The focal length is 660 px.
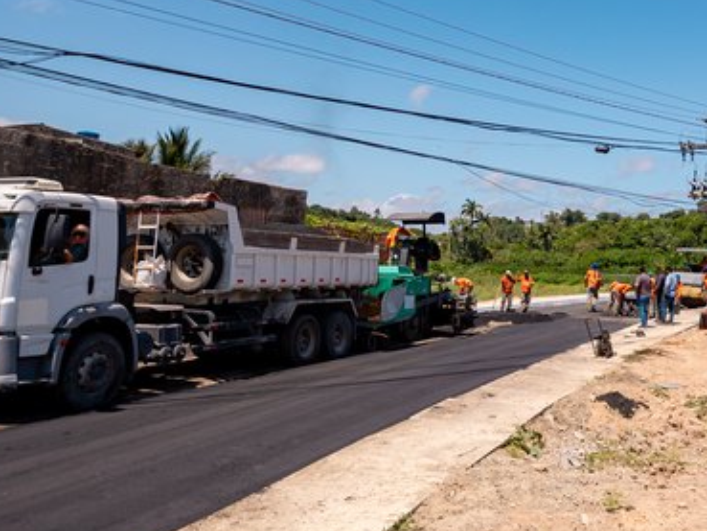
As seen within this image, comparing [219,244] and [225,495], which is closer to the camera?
[225,495]

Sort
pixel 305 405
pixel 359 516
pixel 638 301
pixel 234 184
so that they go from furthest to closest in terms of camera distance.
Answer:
pixel 234 184 > pixel 638 301 > pixel 305 405 > pixel 359 516

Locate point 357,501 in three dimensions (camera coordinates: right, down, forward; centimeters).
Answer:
(12, 227, 672)

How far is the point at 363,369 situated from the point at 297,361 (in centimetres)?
163

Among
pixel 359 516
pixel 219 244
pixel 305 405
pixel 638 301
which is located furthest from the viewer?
pixel 638 301

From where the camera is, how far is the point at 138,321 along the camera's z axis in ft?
44.8

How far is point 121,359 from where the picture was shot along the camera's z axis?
38.9 feet

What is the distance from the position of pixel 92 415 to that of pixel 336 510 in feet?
18.9

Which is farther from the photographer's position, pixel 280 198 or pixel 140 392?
pixel 280 198

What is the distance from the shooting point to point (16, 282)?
10.4m

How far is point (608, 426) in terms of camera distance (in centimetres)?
916

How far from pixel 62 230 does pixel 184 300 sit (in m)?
3.02

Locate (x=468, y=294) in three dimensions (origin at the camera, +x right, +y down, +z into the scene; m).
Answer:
(4.17, 1.01, 22.90)

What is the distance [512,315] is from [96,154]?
53.2 ft

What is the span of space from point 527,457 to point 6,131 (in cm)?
1704

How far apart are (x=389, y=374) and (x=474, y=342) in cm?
630

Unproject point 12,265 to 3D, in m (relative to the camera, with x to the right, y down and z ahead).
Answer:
(-4.44, -0.04, 10.36)

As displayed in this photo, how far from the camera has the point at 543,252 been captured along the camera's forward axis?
64.3 metres

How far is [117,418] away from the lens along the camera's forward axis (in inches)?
424

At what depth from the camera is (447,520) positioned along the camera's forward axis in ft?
19.9

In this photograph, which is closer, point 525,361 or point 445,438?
point 445,438

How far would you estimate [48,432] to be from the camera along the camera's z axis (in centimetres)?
1002

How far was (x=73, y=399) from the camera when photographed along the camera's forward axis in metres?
11.1
